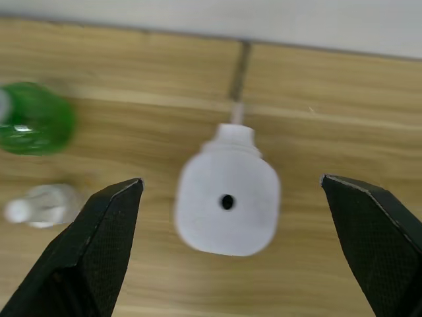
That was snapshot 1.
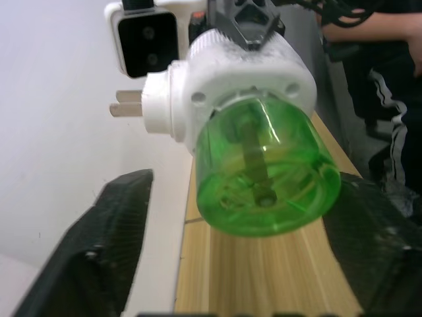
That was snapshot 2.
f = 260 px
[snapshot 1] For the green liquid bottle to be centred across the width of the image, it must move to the right.
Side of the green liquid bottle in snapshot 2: right.
